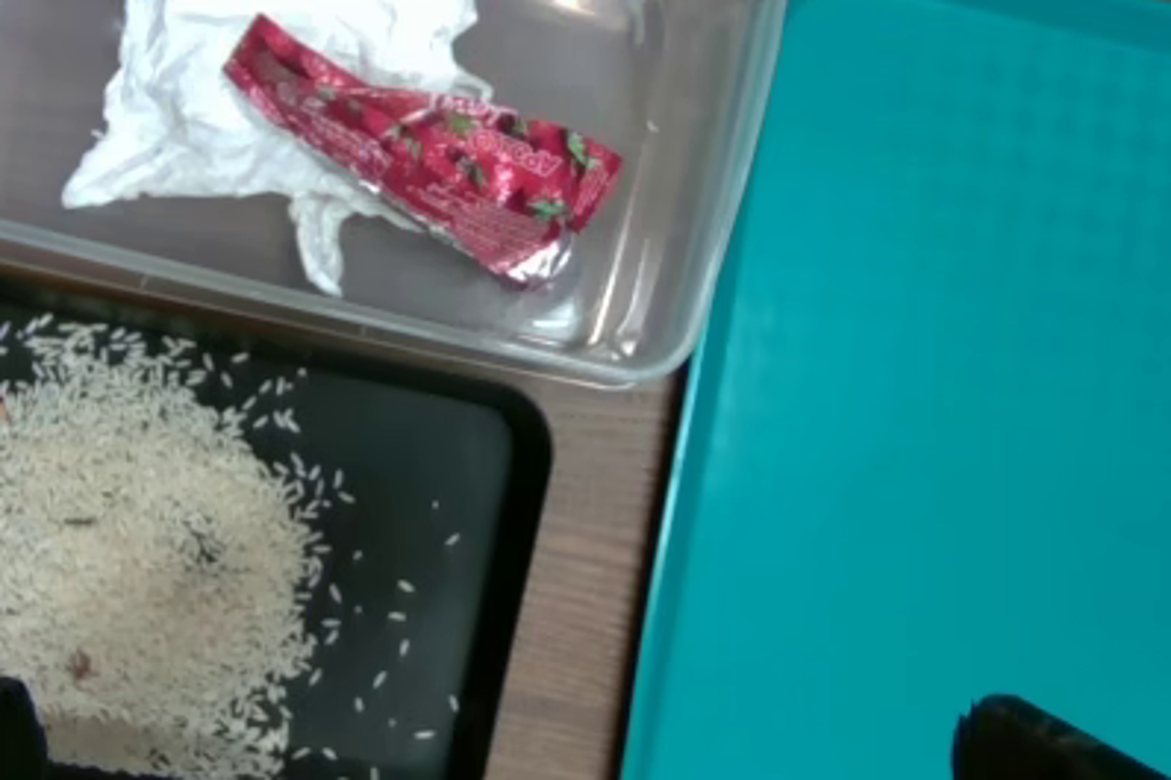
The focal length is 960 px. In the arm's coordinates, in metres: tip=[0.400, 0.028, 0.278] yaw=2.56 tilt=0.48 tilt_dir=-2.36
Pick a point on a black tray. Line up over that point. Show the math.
Black tray: at (436, 437)
Spot straight below the gripper: (424, 489)
Gap right in the picture ≈ 0.005 m
Gap up in the picture ≈ 0.020 m
Picture right, in the arm's axes = (cos(yaw), sin(yaw)) = (cos(2.56), sin(2.56)) = (-0.836, 0.549)
Picture up, in the arm's axes = (-sin(yaw), cos(yaw)) = (-0.549, -0.836)
Move = gap right * picture right + gap up * picture up = 0.005 * (-0.836, 0.549) + 0.020 * (-0.549, -0.836) = (-0.015, -0.014) m
Target = tip + move = (0.400, 0.028) + (-0.015, -0.014) = (0.385, 0.014) m
Length of the move = sqrt((-0.015)^2 + (-0.014)^2) = 0.021 m
Lined up before moving (within 0.02 m)? 0.021 >= 0.02, so no
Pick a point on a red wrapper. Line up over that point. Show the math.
Red wrapper: at (504, 181)
Spot straight below the gripper: (424, 489)
Gap right in the picture ≈ 0.026 m
Gap up in the picture ≈ 0.112 m
Picture right, in the arm's axes = (cos(yaw), sin(yaw)) = (cos(2.56), sin(2.56)) = (-0.836, 0.549)
Picture up, in the arm's axes = (-sin(yaw), cos(yaw)) = (-0.549, -0.836)
Move = gap right * picture right + gap up * picture up = 0.026 * (-0.836, 0.549) + 0.112 * (-0.549, -0.836) = (-0.083, -0.079) m
Target = tip + move = (0.400, 0.028) + (-0.083, -0.079) = (0.317, -0.051) m
Length of the move = sqrt((-0.083)^2 + (-0.079)^2) = 0.115 m
Lined up before moving (within 0.02 m)? 0.115 >= 0.02, so no
